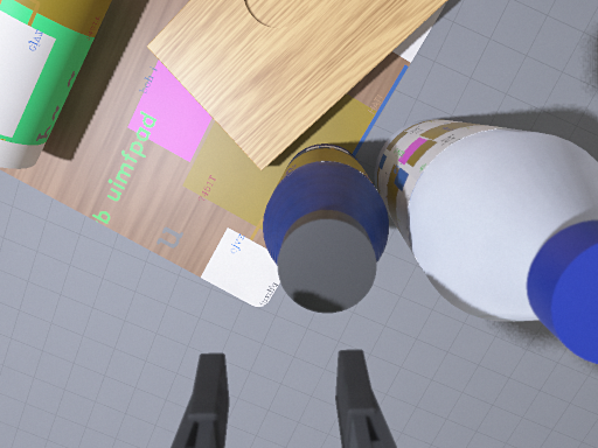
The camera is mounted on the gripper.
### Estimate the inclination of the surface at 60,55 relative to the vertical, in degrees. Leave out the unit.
24

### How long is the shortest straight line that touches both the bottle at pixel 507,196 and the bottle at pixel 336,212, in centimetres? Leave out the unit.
0.5

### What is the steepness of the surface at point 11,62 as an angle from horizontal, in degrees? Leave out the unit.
31

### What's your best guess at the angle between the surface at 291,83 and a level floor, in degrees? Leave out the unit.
0

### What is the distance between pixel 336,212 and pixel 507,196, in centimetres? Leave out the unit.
4.9

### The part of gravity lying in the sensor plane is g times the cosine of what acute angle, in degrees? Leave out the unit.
76

